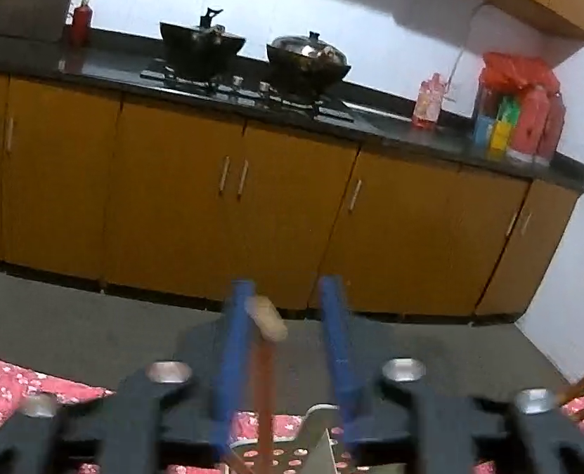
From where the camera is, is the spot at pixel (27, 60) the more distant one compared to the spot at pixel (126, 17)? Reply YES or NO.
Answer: NO
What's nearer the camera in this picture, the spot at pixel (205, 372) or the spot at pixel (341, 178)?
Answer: the spot at pixel (205, 372)
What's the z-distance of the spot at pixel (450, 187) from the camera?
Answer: 1.52 m
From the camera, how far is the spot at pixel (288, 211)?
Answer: 1.43 m
